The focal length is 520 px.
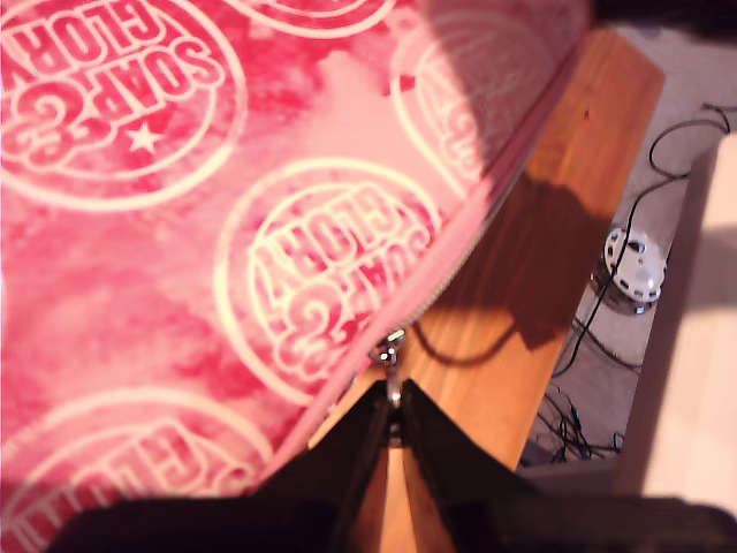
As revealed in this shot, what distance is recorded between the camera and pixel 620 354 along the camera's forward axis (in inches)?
50.37

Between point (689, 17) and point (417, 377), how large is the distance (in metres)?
0.156

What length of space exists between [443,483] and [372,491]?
22mm

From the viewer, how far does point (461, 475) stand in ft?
0.279

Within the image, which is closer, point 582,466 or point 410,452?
point 410,452

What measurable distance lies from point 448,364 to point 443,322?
20 millimetres

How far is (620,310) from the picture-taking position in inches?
52.23

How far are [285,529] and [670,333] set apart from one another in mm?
278

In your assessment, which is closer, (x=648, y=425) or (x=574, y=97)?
(x=648, y=425)

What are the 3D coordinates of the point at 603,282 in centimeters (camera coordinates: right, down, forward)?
(57.9, 0.0, 133.1)

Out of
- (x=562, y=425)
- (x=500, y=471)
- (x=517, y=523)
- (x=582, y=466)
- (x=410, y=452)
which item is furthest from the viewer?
(x=562, y=425)

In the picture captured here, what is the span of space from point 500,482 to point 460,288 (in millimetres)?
169

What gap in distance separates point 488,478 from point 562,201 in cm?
23.5

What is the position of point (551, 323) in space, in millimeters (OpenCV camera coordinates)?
(87, 20, 261)

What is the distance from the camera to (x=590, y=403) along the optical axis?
3.917 ft

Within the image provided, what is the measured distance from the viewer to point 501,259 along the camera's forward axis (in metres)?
0.262

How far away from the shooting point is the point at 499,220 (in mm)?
268

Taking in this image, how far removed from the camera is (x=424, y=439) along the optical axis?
0.322 ft

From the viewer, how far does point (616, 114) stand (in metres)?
0.328

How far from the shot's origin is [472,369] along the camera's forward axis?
237mm

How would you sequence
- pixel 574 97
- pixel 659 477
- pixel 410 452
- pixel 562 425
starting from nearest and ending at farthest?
1. pixel 410 452
2. pixel 659 477
3. pixel 574 97
4. pixel 562 425

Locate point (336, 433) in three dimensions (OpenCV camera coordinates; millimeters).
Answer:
(-8, 29, 101)

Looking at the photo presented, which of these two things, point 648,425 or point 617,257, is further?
point 617,257
